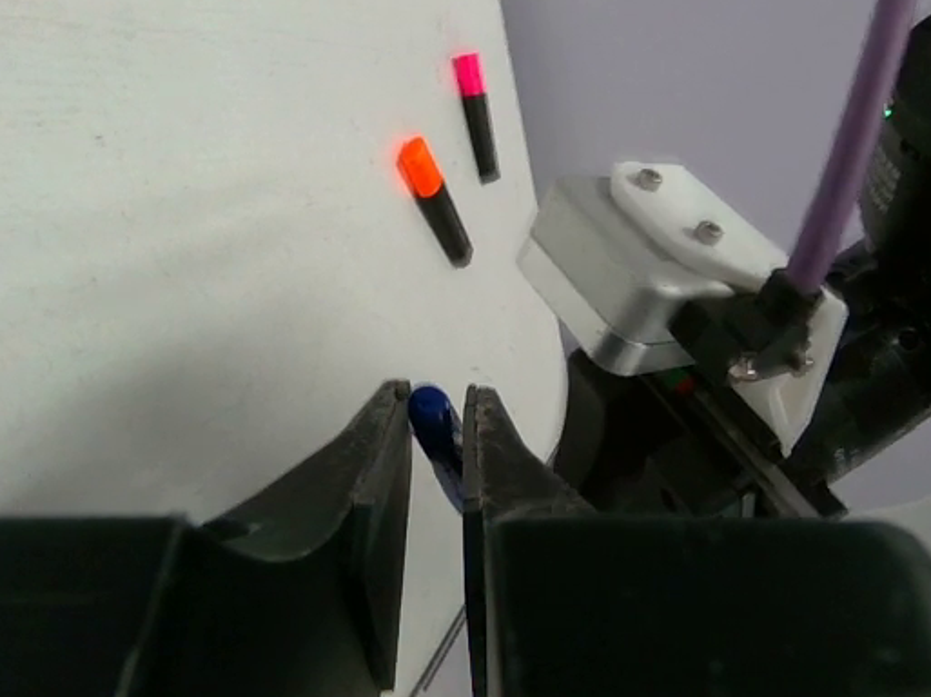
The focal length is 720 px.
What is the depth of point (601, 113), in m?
0.75
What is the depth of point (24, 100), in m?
0.24
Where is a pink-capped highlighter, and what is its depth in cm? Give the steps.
Pixel: (469, 73)
Edge pixels: (465, 56), (490, 180)
Size in the image = √((490 - 465)² + (180 - 56)²) = 126 px
Physical size ≈ 10.3 cm
Distance = focal length · physical size / size in the image = 720 · 10.3 / 126 = 58.9 cm
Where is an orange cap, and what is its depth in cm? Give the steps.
Pixel: (416, 164)
Edge pixels: (406, 143), (432, 195)
Size in the image = √((432 - 406)² + (195 - 143)²) = 58 px
Physical size ≈ 3.9 cm
Distance = focal length · physical size / size in the image = 720 · 3.9 / 58 = 48.4 cm
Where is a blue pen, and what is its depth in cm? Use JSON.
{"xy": [436, 427], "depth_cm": 13.7}
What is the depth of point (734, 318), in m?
0.14
